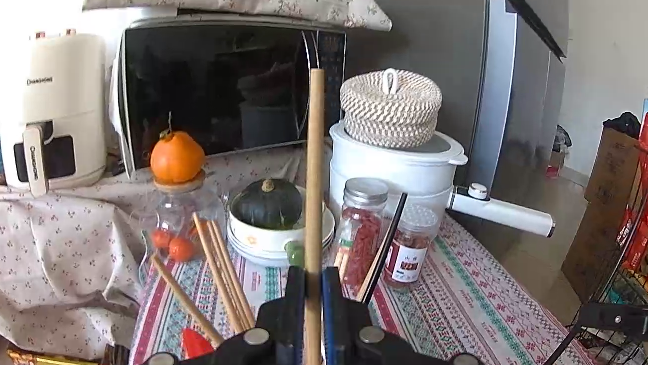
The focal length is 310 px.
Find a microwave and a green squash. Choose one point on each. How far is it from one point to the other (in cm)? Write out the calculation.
Microwave: at (227, 80), depth ~ 49.7 cm
Green squash: at (271, 203), depth ~ 44.1 cm
Difference across the image ~ 23.4 cm
Depth difference = 49.7 - 44.1 = 5.6 cm
Total distance = sqrt(difference across the image**2 + depth difference**2) = sqrt(23.4**2 + 5.6**2) = 24.1 cm
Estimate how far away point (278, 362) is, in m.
0.071
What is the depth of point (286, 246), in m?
0.407
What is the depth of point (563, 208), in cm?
143.5
